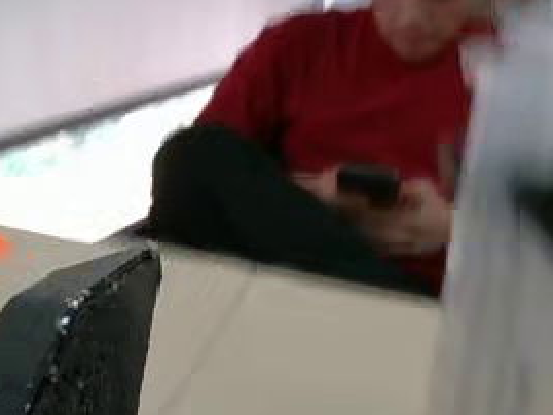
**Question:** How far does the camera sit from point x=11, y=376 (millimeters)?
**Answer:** 69 mm.

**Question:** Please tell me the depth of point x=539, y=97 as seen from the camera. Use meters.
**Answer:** 0.186 m.

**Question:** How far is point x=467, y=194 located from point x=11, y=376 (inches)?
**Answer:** 5.7 in.

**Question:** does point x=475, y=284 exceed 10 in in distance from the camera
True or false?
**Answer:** False.

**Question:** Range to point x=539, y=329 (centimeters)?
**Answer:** 19.1 cm.

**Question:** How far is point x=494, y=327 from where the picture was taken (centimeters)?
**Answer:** 19.4 cm.

